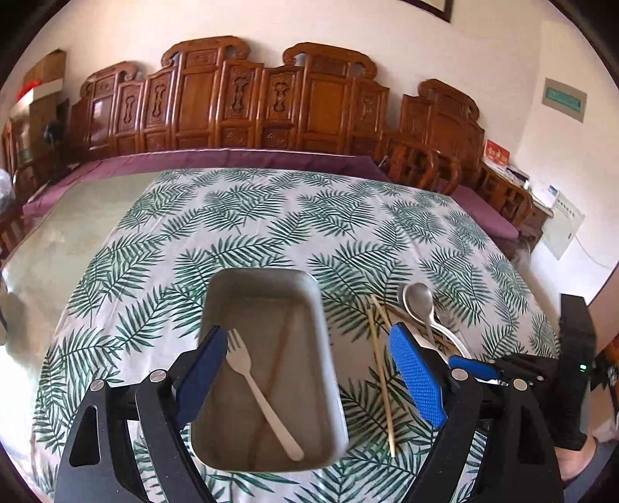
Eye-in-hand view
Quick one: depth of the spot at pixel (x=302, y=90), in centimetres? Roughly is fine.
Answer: Approximately 102 cm.
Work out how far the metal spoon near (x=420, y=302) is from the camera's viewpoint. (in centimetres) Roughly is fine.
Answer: It's roughly 32 cm from the lens.
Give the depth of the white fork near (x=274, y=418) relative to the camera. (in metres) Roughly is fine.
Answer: It's about 0.19 m away.
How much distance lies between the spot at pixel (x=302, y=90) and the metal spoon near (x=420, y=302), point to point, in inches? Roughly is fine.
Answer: Close to 48 in.
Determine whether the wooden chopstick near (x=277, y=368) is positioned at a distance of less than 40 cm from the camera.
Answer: Yes.
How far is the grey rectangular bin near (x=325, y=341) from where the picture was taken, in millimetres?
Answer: Estimated at 221 mm.
